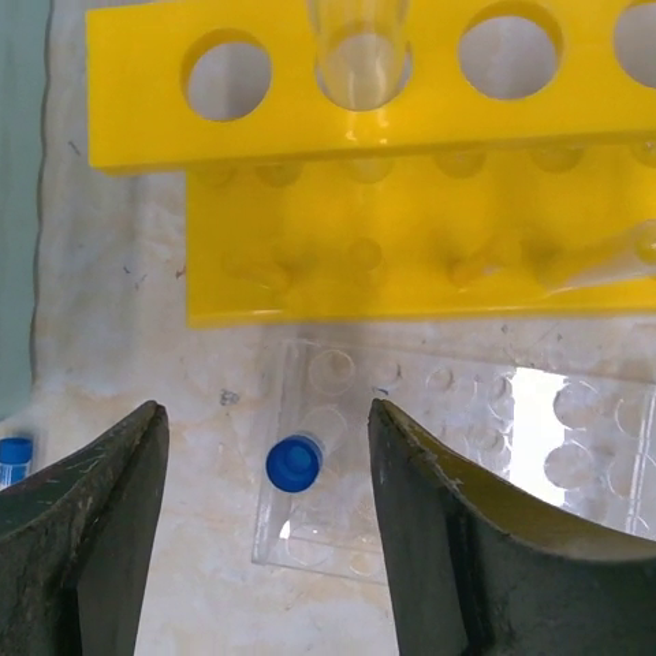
- The blue cap at x=294, y=454 — how wide is it in reality?
- 1.4 centimetres
